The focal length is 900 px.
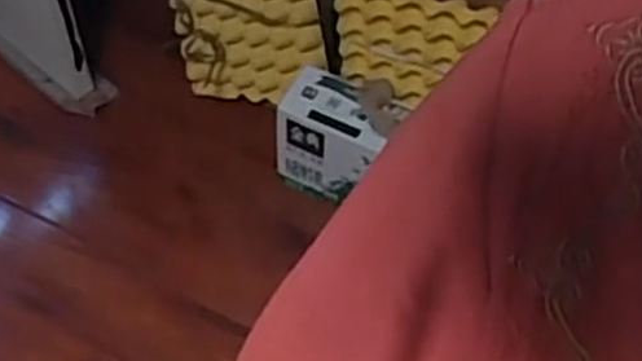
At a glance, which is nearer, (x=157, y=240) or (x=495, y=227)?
(x=495, y=227)

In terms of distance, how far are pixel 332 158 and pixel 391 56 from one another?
0.646 ft

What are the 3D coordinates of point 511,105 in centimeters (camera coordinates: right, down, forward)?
(4.9, -2.0, 23.9)

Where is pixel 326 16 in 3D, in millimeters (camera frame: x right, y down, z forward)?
(9, -274, 1505)

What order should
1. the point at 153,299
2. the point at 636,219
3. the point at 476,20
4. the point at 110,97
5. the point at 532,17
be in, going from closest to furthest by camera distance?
the point at 636,219
the point at 532,17
the point at 476,20
the point at 153,299
the point at 110,97

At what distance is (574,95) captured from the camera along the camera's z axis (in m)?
0.229

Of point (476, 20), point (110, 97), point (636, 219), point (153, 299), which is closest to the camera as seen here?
point (636, 219)

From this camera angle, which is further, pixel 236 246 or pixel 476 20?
pixel 236 246

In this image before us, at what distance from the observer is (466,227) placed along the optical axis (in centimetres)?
24.3

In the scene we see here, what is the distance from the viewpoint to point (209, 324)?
1441mm

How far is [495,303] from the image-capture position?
0.245m

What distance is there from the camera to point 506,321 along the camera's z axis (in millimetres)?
244

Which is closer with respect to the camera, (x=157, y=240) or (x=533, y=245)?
(x=533, y=245)

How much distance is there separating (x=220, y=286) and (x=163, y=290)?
98 mm

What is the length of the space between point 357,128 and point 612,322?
124.6 centimetres

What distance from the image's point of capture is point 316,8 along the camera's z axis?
1570mm

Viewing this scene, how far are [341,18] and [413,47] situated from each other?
128mm

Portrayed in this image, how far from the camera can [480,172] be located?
24.1cm

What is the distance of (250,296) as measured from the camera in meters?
1.555

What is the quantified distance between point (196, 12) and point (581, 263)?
1.505 metres

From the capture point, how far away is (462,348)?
10.15 inches

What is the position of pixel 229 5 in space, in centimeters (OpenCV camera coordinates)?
(-16.5, -31.7, 162.3)

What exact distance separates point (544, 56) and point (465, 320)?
0.074m
